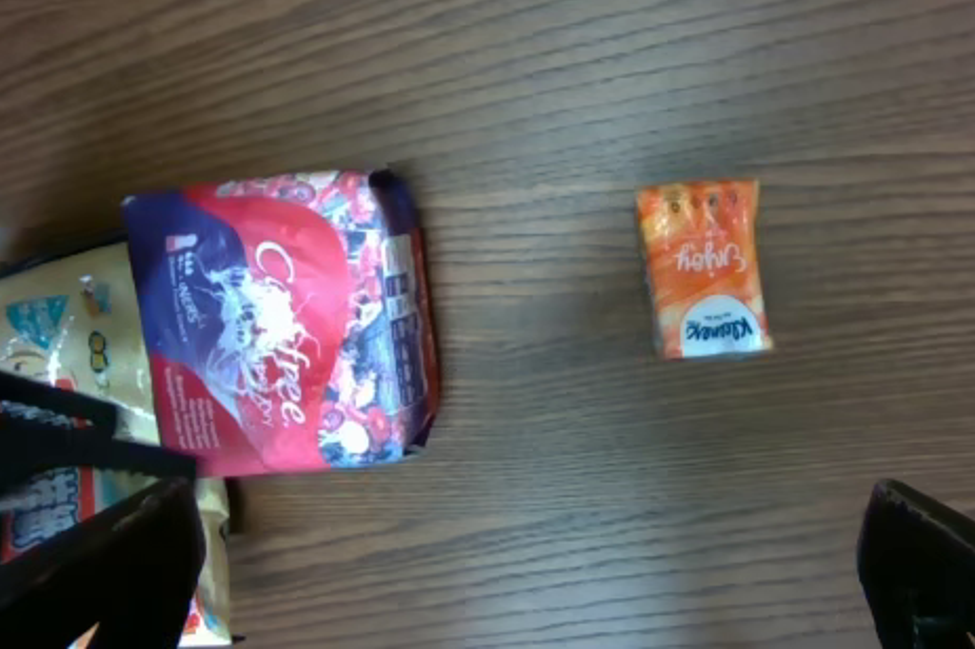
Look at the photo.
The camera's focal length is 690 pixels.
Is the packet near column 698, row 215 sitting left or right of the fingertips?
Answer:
Right
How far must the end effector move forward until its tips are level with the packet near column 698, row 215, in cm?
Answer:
20.0 cm
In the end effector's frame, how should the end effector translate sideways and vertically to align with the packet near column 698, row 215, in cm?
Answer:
7.1 cm to the right and 2.9 cm down
